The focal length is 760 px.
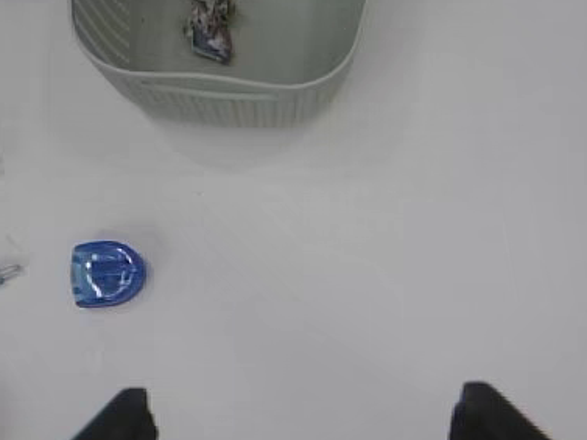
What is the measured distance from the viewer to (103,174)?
18.44 inches

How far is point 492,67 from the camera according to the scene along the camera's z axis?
0.486m

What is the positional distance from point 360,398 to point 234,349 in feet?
0.257

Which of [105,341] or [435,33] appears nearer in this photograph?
[105,341]

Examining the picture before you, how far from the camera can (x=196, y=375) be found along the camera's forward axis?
438mm

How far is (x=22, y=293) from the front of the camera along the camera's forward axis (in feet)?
1.478

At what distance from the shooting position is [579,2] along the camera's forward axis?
497 millimetres

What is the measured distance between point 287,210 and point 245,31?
0.119 meters

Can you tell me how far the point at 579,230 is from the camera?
1.508ft

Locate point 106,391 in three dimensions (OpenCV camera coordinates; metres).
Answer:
(-0.107, 0.098, 0.437)

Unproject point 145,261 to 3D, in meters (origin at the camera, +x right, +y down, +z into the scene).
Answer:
(-0.088, 0.025, 0.455)

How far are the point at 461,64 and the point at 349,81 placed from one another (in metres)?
0.072

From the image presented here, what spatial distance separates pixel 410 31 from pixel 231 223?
169 millimetres

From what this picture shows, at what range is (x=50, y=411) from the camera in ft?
1.422

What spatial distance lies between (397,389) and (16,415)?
21.7 centimetres

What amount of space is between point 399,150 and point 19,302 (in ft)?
0.802

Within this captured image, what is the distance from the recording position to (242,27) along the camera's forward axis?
0.490 meters

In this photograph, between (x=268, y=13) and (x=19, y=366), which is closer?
(x=19, y=366)

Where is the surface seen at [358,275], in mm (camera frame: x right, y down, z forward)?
(39, 33, 453)

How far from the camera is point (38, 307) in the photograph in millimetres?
448

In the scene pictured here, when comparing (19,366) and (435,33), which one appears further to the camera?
(435,33)
